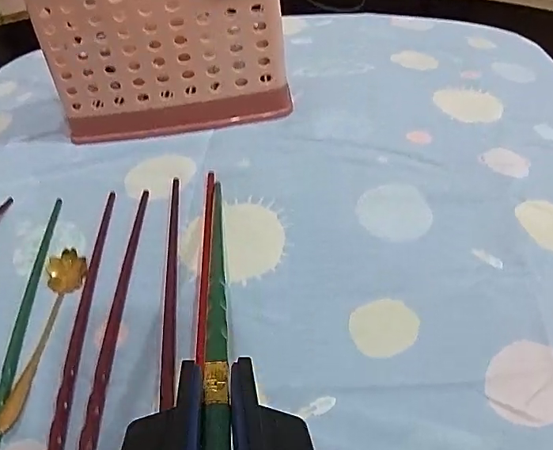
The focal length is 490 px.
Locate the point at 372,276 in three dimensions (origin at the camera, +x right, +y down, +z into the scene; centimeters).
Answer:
(5.2, 2.7, 25.9)

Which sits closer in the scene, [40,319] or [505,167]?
[40,319]

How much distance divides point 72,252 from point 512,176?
11.56 inches

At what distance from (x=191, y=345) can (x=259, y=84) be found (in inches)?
8.40

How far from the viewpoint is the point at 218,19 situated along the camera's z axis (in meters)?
0.323

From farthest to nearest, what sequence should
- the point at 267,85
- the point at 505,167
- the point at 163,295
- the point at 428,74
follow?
the point at 428,74 > the point at 267,85 > the point at 505,167 > the point at 163,295

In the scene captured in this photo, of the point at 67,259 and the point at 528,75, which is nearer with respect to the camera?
the point at 67,259

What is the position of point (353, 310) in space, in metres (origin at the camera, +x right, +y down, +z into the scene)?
(0.039, 0.043, 0.244)

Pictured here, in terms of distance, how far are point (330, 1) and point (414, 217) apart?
45.8cm

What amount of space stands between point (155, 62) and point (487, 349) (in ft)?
0.950

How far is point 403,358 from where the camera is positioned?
0.728 feet

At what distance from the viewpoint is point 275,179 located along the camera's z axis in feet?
1.058

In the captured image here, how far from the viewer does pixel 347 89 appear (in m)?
0.409

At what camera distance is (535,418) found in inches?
7.52

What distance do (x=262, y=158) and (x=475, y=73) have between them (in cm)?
24.4

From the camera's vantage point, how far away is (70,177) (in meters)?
0.346

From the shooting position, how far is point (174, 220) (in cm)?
29.9

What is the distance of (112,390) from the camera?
0.716 ft

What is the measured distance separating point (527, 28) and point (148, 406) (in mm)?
746

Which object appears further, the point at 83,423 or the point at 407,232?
the point at 407,232

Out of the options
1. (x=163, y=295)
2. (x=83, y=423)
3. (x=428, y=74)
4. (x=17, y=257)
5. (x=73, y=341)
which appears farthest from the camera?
(x=428, y=74)

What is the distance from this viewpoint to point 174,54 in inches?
13.22

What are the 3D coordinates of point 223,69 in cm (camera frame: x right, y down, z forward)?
(-3.7, -11.6, 35.1)
